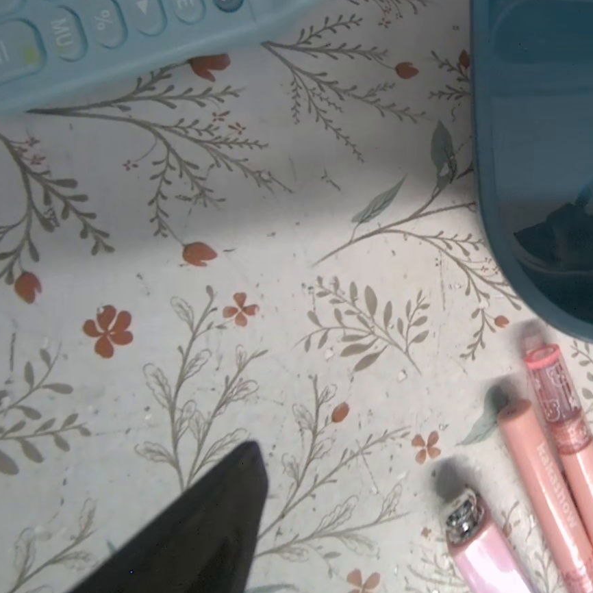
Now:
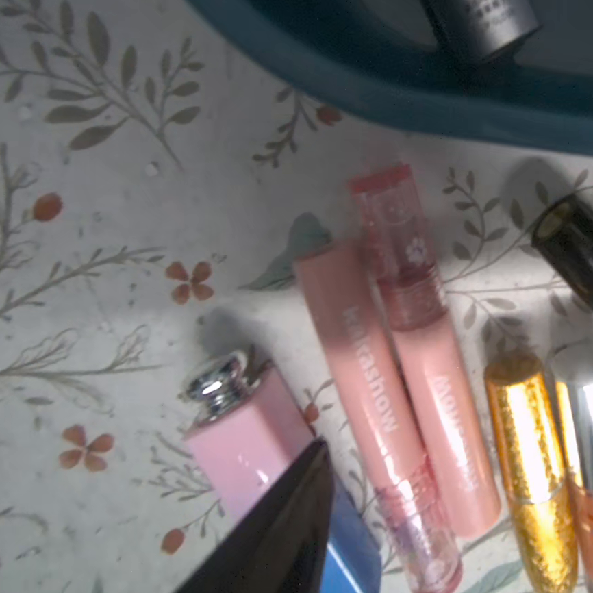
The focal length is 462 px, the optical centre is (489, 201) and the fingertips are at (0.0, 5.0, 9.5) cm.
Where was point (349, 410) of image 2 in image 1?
[542, 518]
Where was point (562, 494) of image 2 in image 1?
out of view
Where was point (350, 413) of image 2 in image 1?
[542, 520]
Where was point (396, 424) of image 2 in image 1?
[575, 522]
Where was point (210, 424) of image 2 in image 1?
[466, 543]
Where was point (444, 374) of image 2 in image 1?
out of view
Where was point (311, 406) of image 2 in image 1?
[507, 524]
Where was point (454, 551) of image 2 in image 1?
out of view
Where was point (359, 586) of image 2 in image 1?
out of view
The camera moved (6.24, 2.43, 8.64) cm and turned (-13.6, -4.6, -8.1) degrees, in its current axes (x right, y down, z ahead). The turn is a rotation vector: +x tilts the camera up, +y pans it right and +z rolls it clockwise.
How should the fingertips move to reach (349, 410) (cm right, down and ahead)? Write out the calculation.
Match in image 1: (542, 518)
Lens distortion: small
Without the rotation = (542, 518) rotated by (13.6, 4.6, 8.1) degrees = (538, 385)
Shift in x = 538 - 349 = 189 px
Pixels from centre = 538 - 489 = 49 px
Depth = (focal length · move right - pixels from centre · move ahead) / shift = (462 · 6.24 - 49 · 8.64) / 189 = (2882.88 - 423.36) / 189 = 2459.52 / 189 = 13.0 cm
Right of the camera ≈ -3.9 cm
Down from the camera ≈ 5.5 cm
Offset = (right, down, depth) - fingertips = (-3.9, 5.5, 13.0) - (0.0, 5.0, 9.5) = (-3.9, 0.5, 3.5) cm
Would the fingertips close on that exact spot? no
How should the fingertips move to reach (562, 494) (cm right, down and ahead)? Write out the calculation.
Match in image 1: out of view, so can't triangulate
Estimated depth ≈ 13.2 cm
Right of the camera ≈ 2.1 cm
Down from the camera ≈ 7.8 cm
Offset = (right, down, depth) - fingertips = (2.1, 7.8, 13.2) - (0.0, 5.0, 9.5) = (2.1, 2.8, 3.7) cm
Would the fingertips close on that exact spot? no
